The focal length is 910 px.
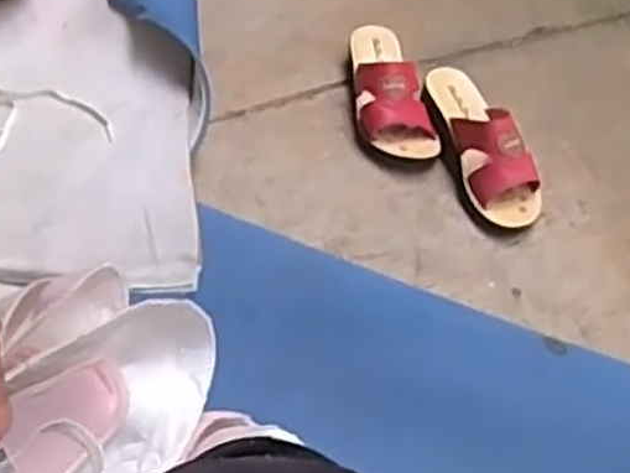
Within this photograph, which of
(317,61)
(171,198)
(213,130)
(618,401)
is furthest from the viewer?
(317,61)

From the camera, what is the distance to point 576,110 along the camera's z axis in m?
1.134

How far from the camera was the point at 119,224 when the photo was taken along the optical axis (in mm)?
924

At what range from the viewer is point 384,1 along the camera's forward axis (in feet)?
4.056

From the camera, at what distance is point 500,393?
2.698ft

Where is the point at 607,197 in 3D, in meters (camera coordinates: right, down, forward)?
(0.336, -0.045, 1.060)

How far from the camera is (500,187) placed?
98.7cm

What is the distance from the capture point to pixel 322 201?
100.7 centimetres

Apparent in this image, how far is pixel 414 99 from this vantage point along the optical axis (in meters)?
1.053

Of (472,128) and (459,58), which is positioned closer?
(472,128)

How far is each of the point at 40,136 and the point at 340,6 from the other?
454mm

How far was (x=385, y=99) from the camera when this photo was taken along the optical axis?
1036mm

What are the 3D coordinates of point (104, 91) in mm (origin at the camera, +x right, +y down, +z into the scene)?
(-241, -166, 1027)

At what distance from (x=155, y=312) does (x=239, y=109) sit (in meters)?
0.513

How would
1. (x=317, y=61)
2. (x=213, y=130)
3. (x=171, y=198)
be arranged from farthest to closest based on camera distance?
(x=317, y=61)
(x=213, y=130)
(x=171, y=198)

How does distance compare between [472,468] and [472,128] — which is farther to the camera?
[472,128]

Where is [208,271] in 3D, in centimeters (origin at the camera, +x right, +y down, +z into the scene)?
(-10.7, 3.5, 90.8)

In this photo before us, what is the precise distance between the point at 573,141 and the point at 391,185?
24.2 centimetres

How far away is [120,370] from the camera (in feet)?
2.059

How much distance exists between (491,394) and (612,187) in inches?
14.48

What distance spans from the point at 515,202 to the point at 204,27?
1.517ft

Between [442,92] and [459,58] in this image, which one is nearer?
[442,92]

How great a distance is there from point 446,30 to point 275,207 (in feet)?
1.256
